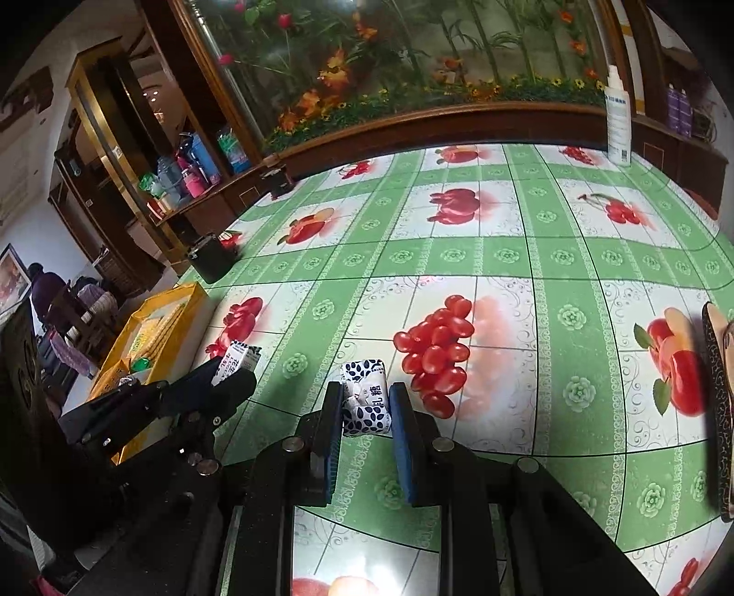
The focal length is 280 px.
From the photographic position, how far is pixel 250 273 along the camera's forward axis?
35.5 cm

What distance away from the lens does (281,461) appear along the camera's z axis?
6.9 cm

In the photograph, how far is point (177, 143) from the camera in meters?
1.417

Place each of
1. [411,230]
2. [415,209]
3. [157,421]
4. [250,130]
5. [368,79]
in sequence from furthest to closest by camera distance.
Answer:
[250,130] → [368,79] → [415,209] → [411,230] → [157,421]

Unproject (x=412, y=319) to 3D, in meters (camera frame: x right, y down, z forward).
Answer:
(0.037, 0.002, 0.208)

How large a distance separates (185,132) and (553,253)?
2128 millimetres

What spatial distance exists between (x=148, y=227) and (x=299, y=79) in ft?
5.651

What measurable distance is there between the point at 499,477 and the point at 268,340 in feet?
0.745

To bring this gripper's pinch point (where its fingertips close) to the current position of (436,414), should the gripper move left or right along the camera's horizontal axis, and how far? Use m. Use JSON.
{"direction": "right", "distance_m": 0.042}

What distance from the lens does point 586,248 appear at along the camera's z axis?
0.622ft

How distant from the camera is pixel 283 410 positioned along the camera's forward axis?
193 mm

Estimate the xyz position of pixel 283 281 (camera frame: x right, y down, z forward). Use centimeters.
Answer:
(-9.0, -4.0, 31.0)

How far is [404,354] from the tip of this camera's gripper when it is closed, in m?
0.067

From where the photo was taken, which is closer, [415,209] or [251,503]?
[251,503]

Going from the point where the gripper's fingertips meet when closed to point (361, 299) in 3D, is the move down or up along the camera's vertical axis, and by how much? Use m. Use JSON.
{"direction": "up", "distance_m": 0.051}

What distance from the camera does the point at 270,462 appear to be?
0.225 ft

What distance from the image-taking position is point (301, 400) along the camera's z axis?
0.633 ft

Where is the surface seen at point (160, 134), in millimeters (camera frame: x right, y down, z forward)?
(-1569, -1417, 1411)

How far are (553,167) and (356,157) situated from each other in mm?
1011

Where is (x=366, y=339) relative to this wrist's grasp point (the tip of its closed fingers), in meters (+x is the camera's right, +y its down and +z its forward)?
(0.002, -0.019, 0.082)

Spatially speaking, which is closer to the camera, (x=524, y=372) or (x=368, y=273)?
(x=524, y=372)

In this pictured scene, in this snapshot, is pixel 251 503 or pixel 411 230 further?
pixel 411 230

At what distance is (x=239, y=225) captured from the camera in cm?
51.5

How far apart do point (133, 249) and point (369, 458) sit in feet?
13.434

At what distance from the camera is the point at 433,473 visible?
7.2 centimetres

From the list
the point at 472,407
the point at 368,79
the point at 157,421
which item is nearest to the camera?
the point at 472,407
